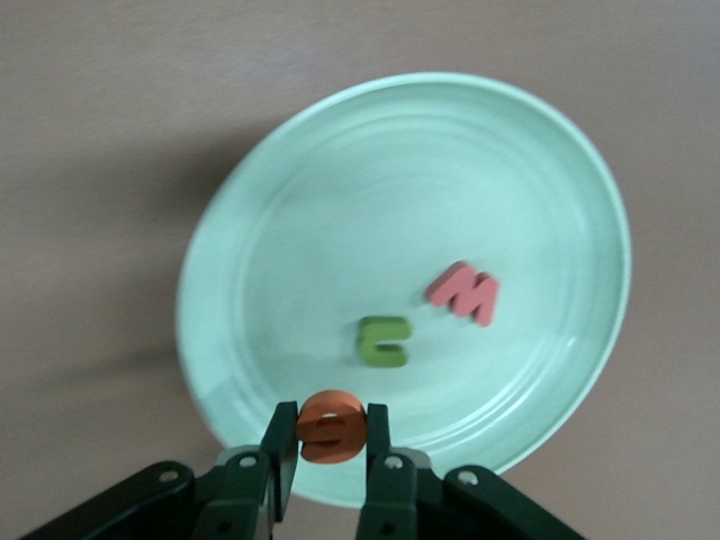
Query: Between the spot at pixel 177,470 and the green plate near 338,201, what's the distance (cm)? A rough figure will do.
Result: 12 cm
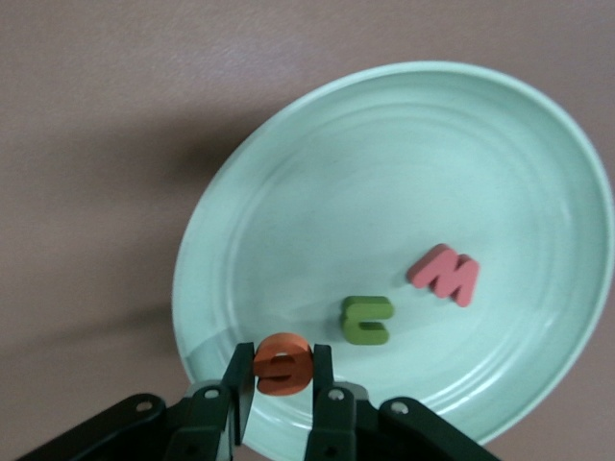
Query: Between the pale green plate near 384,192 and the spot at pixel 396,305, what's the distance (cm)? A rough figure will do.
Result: 6 cm
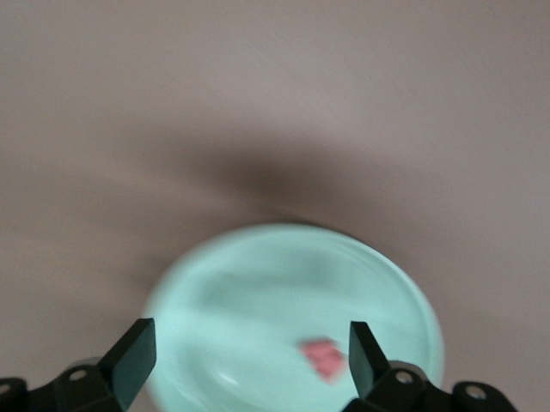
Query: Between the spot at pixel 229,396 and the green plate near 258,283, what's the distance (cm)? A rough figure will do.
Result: 10 cm
